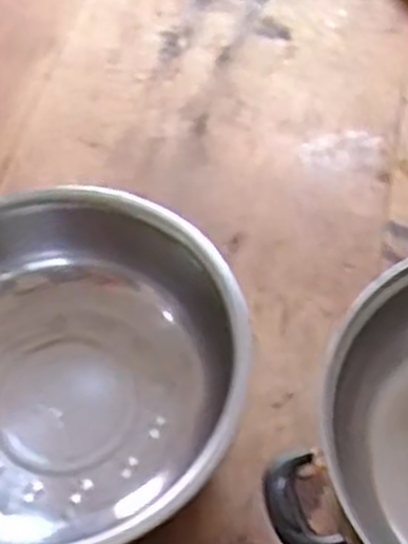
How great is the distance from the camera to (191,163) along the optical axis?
27.60 inches

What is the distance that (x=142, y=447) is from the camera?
1.852ft

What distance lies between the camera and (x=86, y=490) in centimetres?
55.3

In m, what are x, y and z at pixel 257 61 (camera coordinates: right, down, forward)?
(0.049, -0.189, 0.757)

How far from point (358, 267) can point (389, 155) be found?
4.58 inches

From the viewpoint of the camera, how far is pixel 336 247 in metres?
0.642

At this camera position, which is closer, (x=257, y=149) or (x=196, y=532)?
(x=196, y=532)

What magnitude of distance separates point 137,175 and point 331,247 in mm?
173

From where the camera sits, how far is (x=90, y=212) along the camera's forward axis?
576 millimetres

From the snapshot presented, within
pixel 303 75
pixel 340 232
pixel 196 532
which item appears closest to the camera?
pixel 196 532

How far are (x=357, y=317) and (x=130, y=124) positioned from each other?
293mm

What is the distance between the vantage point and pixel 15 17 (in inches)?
31.31

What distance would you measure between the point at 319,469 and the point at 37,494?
0.184 meters

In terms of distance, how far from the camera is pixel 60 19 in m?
0.788

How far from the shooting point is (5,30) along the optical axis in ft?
2.571

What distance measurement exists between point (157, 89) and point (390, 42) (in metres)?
0.220

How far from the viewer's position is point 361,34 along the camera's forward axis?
2.554 ft

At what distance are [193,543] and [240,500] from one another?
40 millimetres

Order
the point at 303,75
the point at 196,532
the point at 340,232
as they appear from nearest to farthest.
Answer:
the point at 196,532
the point at 340,232
the point at 303,75

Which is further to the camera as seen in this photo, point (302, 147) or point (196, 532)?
point (302, 147)

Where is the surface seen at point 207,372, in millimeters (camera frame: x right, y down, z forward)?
(2, 64, 538)

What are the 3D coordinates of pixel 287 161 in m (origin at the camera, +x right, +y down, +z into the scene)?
(0.069, -0.091, 0.697)
